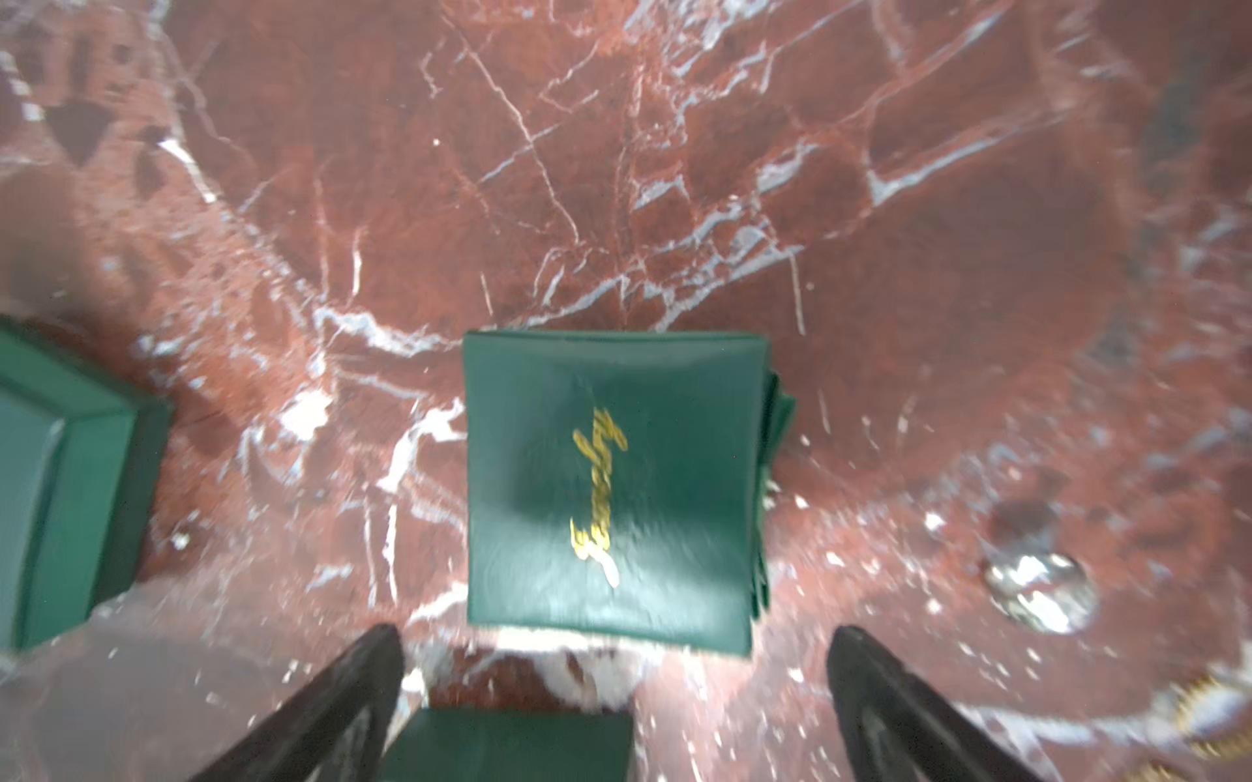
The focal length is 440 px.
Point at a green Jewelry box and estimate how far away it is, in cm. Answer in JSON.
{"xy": [628, 430], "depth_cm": 12.1}
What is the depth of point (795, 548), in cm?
13.8
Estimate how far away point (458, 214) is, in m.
0.14
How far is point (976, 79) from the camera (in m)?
0.12
